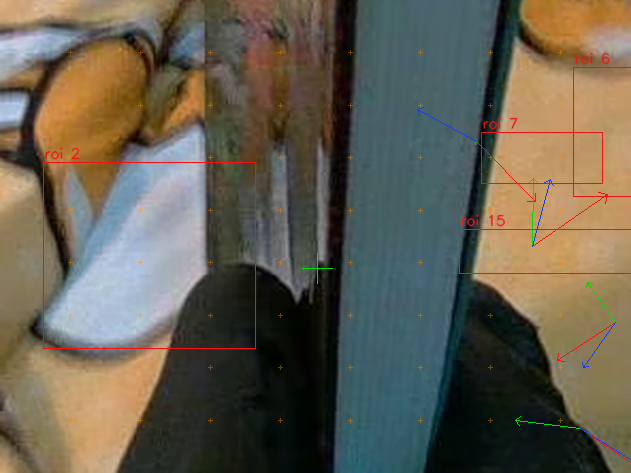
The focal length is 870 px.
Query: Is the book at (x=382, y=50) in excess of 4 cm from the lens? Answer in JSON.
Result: {"estimate": true}
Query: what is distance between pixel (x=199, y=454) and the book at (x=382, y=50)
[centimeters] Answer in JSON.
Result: {"estimate_cm": 3.1}
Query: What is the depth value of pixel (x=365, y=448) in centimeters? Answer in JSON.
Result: {"estimate_cm": 6.3}
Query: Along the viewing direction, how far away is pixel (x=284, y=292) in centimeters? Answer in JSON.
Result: {"estimate_cm": 8.0}
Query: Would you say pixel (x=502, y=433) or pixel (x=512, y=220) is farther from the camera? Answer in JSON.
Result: {"estimate": "pixel (x=512, y=220)"}
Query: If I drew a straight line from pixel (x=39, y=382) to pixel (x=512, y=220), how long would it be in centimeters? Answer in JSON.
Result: {"estimate_cm": 16.3}
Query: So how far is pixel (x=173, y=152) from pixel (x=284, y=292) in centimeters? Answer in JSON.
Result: {"estimate_cm": 28.1}
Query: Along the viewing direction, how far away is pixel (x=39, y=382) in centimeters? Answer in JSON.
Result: {"estimate_cm": 28.6}
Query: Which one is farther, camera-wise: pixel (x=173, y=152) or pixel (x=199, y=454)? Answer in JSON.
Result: {"estimate": "pixel (x=173, y=152)"}
